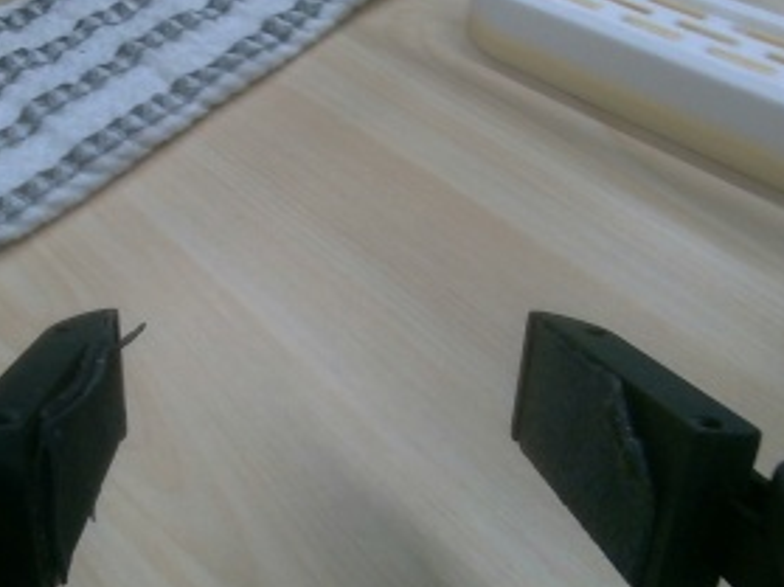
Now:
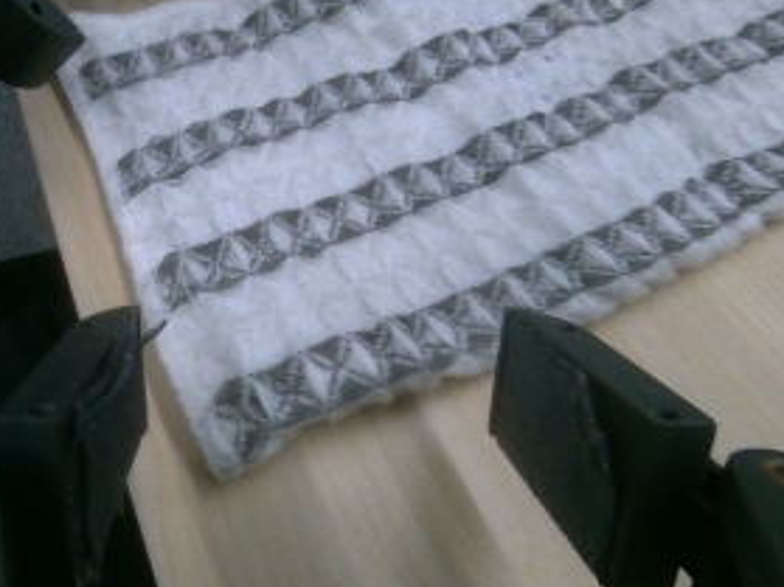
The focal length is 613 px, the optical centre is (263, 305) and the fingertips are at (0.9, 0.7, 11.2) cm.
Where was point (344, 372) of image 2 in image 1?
out of view
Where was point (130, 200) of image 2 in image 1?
out of view
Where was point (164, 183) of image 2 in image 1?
out of view
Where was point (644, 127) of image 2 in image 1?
[133, 74]
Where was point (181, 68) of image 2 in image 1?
out of view
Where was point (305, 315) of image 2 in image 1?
out of view
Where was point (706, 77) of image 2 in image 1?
[172, 35]
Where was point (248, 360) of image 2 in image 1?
out of view
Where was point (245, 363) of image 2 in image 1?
out of view
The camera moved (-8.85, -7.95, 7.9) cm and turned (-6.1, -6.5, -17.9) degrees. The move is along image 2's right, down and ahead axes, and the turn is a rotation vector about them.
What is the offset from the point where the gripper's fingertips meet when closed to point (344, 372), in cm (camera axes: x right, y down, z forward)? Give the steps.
Match in image 1: out of view, so can't triangulate
Estimated depth ≈ 12.0 cm
Right of the camera = (x - centre x) × depth / focal length = (344 - 263) × 12.0 / 613 = 1.6 cm
Down from the camera = (y - centre y) × depth / focal length = (372 - 305) × 12.0 / 613 = 1.3 cm
From the fingertips = (right, down, depth) - fingertips = (1.6, 1.3, 12.0) - (0.9, 0.7, 11.2) = (0.7, 0.6, 0.8) cm
Between the fingers? maybe
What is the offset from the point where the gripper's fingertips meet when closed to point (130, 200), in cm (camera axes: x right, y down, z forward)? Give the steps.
Match in image 1: out of view, so can't triangulate
Estimated depth ≈ 14.8 cm
Right of the camera = (x - centre x) × depth / focal length = (130 - 263) × 14.8 / 613 = -3.2 cm
Down from the camera = (y - centre y) × depth / focal length = (200 - 305) × 14.8 / 613 = -2.5 cm
From the fingertips = (right, down, depth) - fingertips = (-3.2, -2.5, 14.8) - (0.9, 0.7, 11.2) = (-4.1, -3.2, 3.6) cm
Between the fingers? no
